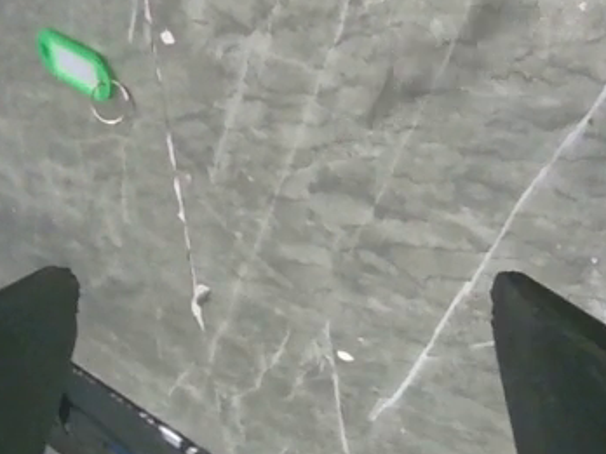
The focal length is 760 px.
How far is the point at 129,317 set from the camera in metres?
0.415

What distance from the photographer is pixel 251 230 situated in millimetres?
306

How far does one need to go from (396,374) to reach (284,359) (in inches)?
2.47

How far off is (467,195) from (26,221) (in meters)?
0.295

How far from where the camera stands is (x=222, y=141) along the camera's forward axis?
0.289 metres

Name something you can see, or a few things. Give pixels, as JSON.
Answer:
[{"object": "thin metal keyring", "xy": [112, 105]}]

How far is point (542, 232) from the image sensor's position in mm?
219

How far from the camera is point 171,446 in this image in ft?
1.531

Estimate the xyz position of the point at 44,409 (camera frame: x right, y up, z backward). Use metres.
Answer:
(-0.045, -0.032, -0.134)

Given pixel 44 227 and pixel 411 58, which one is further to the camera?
pixel 44 227

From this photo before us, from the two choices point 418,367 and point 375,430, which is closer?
point 418,367

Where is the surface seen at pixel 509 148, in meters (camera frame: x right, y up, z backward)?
(0.058, 0.022, -0.211)

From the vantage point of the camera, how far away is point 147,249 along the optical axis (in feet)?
1.198

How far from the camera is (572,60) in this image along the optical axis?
0.612 ft

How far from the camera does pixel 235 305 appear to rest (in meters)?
0.342

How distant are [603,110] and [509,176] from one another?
0.035 metres

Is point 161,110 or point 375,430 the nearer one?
point 161,110

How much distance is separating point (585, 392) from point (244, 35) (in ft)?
0.607
